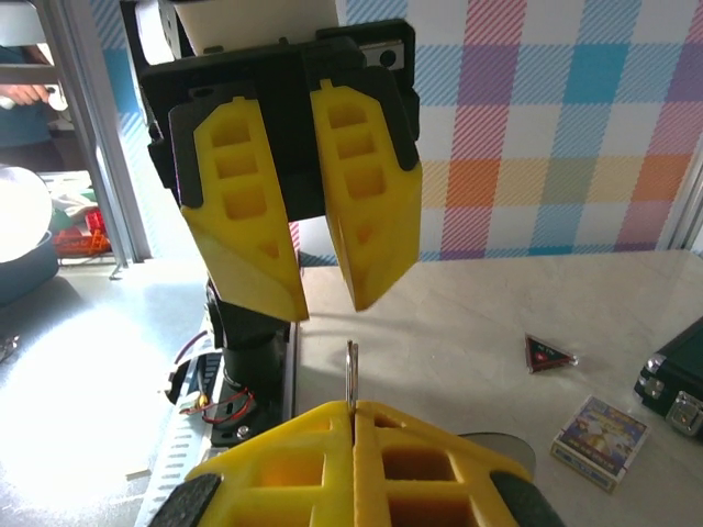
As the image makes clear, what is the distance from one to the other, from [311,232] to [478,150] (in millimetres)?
317

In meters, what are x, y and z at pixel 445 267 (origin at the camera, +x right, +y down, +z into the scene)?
(0.168, 0.004, 0.735)

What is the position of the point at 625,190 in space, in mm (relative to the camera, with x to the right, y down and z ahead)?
(510, -136, 781)

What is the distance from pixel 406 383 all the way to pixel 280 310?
0.42 metres

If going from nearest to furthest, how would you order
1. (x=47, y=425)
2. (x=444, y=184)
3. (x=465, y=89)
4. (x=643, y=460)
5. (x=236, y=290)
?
(x=236, y=290)
(x=643, y=460)
(x=47, y=425)
(x=465, y=89)
(x=444, y=184)

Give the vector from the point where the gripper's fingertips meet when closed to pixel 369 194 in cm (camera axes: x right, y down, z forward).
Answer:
(0.5, -5.4, 2.4)

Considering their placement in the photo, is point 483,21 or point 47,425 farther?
point 483,21

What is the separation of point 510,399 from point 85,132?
0.69m

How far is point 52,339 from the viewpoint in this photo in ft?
1.88

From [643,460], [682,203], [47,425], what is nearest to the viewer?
[643,460]

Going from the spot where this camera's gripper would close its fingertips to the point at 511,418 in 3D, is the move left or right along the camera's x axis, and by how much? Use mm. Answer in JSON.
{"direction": "right", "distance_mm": 174}

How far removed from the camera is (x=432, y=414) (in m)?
0.46

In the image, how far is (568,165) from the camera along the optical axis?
2.448ft

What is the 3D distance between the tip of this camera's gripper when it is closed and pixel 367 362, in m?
0.45

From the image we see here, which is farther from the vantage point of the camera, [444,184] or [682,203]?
[682,203]

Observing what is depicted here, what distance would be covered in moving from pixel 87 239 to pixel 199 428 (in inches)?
20.64

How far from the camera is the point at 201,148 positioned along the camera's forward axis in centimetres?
11.8

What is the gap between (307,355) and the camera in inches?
21.49

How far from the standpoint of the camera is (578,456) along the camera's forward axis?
0.40m

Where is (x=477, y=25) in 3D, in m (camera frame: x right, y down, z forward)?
(0.191, -0.349, 0.625)

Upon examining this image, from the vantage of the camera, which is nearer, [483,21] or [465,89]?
[483,21]

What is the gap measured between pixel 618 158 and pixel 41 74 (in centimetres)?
99.3

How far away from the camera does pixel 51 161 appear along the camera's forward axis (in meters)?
1.05

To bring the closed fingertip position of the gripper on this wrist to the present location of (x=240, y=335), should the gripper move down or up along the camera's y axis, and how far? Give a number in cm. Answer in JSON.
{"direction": "down", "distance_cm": 3.3}

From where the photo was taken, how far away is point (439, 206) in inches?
30.12

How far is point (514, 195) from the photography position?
76.7 centimetres

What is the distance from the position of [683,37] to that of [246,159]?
831mm
